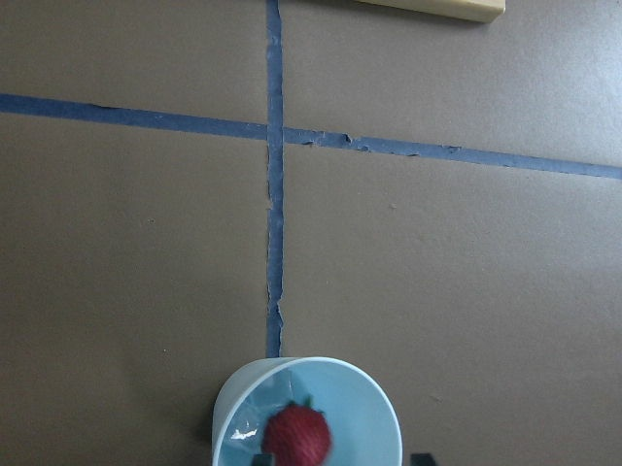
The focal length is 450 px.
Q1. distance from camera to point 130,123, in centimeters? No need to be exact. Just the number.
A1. 25

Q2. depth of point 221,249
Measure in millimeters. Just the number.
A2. 255

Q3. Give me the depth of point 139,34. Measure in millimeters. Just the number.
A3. 256

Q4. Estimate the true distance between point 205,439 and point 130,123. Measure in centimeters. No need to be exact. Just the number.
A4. 18

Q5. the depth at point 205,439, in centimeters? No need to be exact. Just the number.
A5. 24

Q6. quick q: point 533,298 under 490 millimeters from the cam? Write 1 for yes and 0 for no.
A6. 1

